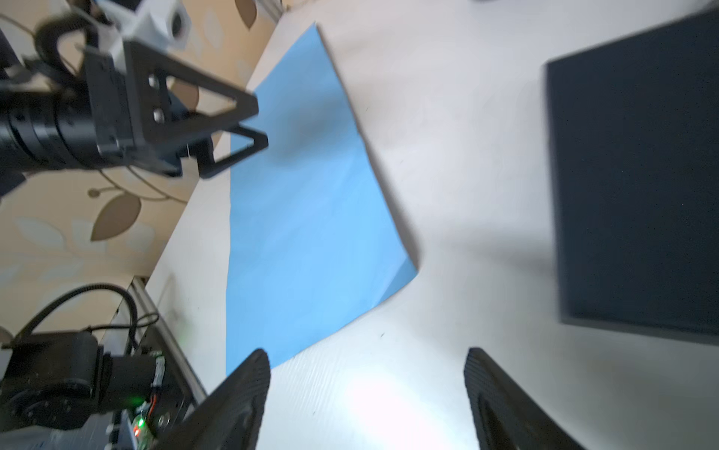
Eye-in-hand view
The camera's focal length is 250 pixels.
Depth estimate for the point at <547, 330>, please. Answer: 160 mm
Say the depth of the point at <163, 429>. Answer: 314 mm
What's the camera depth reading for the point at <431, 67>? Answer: 296 mm
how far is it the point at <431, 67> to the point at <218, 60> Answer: 597 mm
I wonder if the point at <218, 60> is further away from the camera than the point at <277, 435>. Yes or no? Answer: Yes
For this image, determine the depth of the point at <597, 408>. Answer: 138 mm
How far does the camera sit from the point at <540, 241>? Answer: 179 mm
